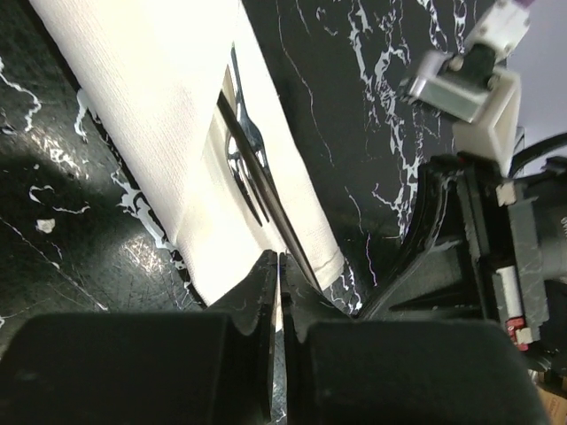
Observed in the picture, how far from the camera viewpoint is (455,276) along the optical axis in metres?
0.193

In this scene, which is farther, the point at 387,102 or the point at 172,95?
the point at 387,102

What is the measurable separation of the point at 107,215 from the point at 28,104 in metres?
0.054

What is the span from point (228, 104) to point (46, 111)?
76 millimetres

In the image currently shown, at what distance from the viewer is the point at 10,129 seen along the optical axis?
0.131 meters

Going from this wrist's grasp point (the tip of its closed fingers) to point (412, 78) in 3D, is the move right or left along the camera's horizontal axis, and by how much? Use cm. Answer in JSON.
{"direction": "right", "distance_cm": 6.5}

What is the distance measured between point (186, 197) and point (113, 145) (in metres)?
0.040

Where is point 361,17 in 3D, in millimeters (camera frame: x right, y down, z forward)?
(55, -143, 246)

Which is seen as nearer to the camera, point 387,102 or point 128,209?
point 128,209

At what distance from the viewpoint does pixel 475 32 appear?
156 millimetres

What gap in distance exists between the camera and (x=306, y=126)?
0.232m

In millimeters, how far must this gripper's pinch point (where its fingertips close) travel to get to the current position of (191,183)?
58

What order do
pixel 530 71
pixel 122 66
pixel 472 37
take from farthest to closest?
pixel 530 71, pixel 472 37, pixel 122 66

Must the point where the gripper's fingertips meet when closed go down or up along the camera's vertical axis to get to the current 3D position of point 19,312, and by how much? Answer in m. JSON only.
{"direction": "down", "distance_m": 0.021}

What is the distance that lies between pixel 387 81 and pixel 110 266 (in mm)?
246

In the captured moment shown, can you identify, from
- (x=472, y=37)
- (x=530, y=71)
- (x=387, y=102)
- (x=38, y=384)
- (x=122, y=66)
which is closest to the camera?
(x=38, y=384)

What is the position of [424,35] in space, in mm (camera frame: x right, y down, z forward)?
(125, -161, 306)

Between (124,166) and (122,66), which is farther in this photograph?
(124,166)

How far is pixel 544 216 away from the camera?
17.0cm

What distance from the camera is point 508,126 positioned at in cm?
16.5

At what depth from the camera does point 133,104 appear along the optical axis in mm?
141

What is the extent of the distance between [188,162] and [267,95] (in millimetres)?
59

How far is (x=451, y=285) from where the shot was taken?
195 millimetres

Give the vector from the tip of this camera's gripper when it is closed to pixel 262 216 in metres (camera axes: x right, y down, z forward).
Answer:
(-0.011, -0.019, 0.048)

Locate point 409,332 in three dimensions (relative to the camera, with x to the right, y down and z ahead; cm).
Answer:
(1.2, 1.1, 3.4)

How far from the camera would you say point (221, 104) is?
166 millimetres

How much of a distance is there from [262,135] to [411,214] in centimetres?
22.4
